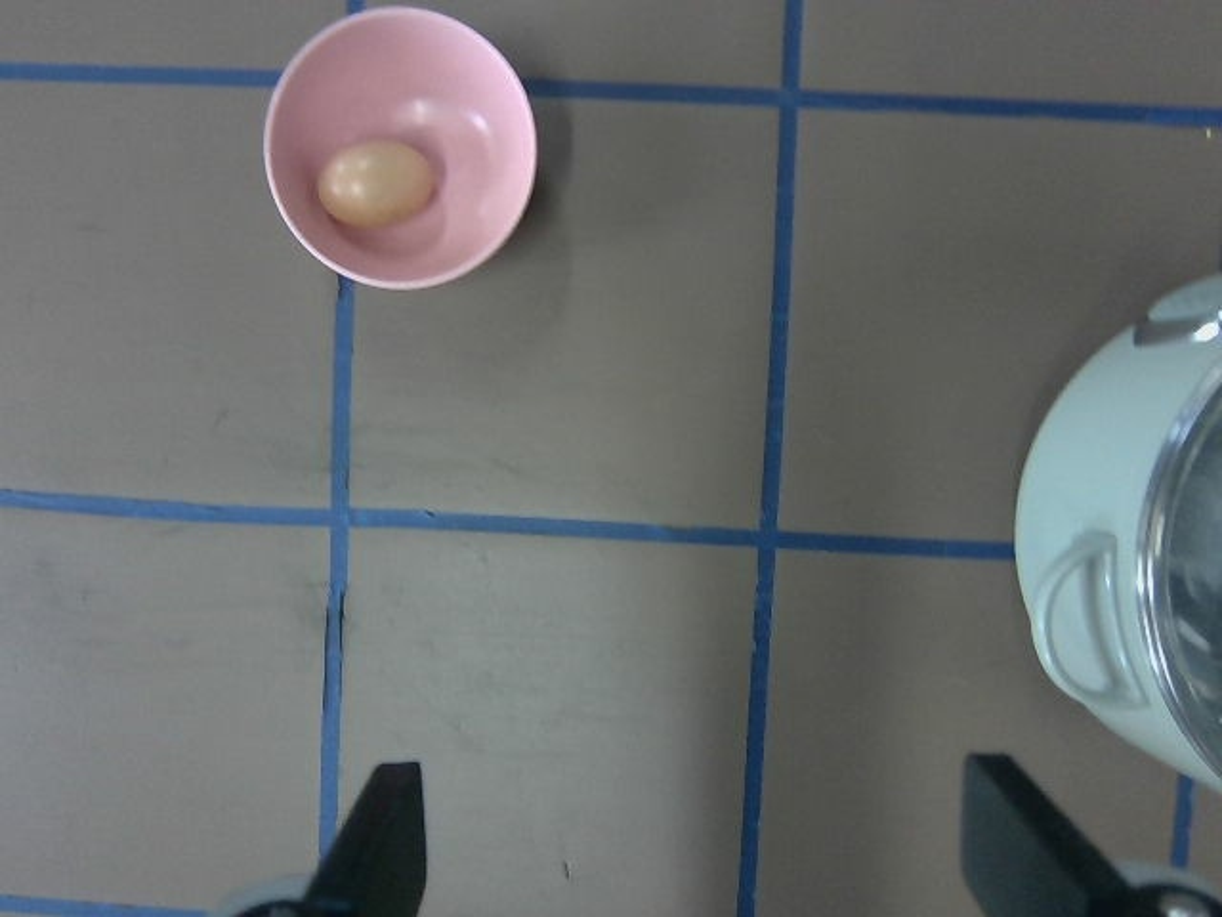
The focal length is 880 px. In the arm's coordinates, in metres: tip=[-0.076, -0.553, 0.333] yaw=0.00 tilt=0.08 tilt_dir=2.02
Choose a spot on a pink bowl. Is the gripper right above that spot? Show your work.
Pink bowl: pixel (409, 75)
Spot straight below the gripper: (660, 545)
Offset right in the picture: about -0.131 m
Offset up in the picture: about 0.252 m
Picture right, in the arm's axes = (cos(yaw), sin(yaw)) = (cos(0.00), sin(0.00)) = (1.000, 0.000)
Picture up, in the arm's axes = (-sin(yaw), cos(yaw)) = (0.000, 1.000)
Move = offset right * picture right + offset up * picture up = -0.131 * (1.000, 0.000) + 0.252 * (0.000, 1.000) = (-0.131, 0.252) m
Target = tip + move = (-0.076, -0.553) + (-0.131, 0.252) = (-0.207, -0.301) m
Length of the move = sqrt((-0.131)^2 + 0.252^2) = 0.284 m
Lined up (within 0.02 m)? 0.284 >= 0.02, so no
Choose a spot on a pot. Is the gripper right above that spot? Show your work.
Pot: pixel (1117, 526)
Spot straight below the gripper: (660, 545)
Offset right in the picture: about 0.188 m
Offset up in the picture: about 0.023 m
Picture right, in the arm's axes = (cos(yaw), sin(yaw)) = (cos(0.00), sin(0.00)) = (1.000, 0.000)
Picture up, in the arm's axes = (-sin(yaw), cos(yaw)) = (0.000, 1.000)
Move = offset right * picture right + offset up * picture up = 0.188 * (1.000, 0.000) + 0.023 * (0.000, 1.000) = (0.188, 0.023) m
Target = tip + move = (-0.076, -0.553) + (0.188, 0.023) = (0.112, -0.530) m
Length of the move = sqrt(0.188^2 + 0.023^2) = 0.189 m
Lined up (within 0.02 m)? 0.189 >= 0.02, so no
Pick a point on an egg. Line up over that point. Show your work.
Egg: pixel (375, 182)
Spot straight below the gripper: (660, 545)
Offset right in the picture: about -0.148 m
Offset up in the picture: about 0.195 m
Picture right, in the arm's axes = (cos(yaw), sin(yaw)) = (cos(0.00), sin(0.00)) = (1.000, 0.000)
Picture up, in the arm's axes = (-sin(yaw), cos(yaw)) = (0.000, 1.000)
Move = offset right * picture right + offset up * picture up = -0.148 * (1.000, 0.000) + 0.195 * (0.000, 1.000) = (-0.148, 0.195) m
Target = tip + move = (-0.076, -0.553) + (-0.148, 0.195) = (-0.224, -0.358) m
Length of the move = sqrt((-0.148)^2 + 0.195^2) = 0.245 m
Lined up before the move (within 0.02 m)? 0.245 >= 0.02, so no
